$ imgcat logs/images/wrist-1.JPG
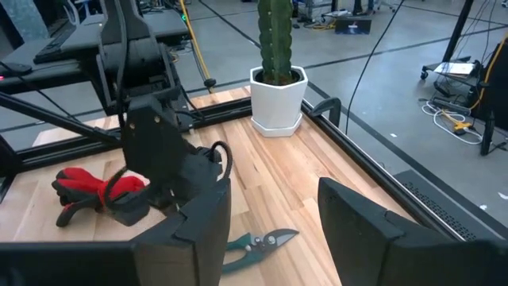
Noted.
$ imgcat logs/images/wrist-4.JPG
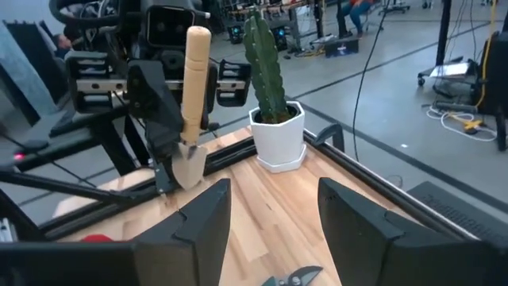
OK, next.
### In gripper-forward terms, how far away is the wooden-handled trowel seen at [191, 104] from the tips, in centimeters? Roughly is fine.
11cm

